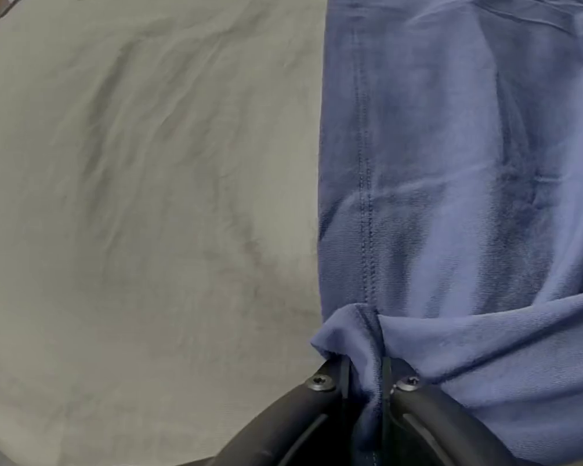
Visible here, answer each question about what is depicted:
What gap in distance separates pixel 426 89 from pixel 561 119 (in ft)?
0.278

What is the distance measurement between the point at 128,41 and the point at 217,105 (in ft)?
0.406

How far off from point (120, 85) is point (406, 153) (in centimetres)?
18.4

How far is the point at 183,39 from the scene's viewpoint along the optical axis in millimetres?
196

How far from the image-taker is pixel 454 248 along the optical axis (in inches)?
4.78

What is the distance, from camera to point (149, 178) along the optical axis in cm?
16.4

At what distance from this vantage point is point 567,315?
93 millimetres

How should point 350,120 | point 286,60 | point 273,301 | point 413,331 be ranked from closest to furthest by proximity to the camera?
point 413,331 < point 273,301 < point 350,120 < point 286,60

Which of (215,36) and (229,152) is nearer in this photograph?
(229,152)

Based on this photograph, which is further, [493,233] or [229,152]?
[229,152]

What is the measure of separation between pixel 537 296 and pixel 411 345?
59mm

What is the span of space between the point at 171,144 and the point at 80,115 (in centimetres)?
8.4

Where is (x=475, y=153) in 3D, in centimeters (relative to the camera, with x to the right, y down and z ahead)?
(8.4, -3.7, 13.3)

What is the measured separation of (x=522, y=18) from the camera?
0.164 meters

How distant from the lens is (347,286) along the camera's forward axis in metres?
0.126

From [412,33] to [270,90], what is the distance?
9.6 cm

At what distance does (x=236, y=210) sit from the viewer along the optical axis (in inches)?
5.92

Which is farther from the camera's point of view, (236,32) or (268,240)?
(236,32)

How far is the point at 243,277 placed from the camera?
13.9 cm

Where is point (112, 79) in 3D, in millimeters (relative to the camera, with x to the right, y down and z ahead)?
(-128, -101, 194)

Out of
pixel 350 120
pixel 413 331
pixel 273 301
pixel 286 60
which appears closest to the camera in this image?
pixel 413 331

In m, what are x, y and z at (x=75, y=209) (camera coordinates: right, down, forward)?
(-0.119, -0.011, 0.160)

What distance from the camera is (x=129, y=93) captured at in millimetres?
184
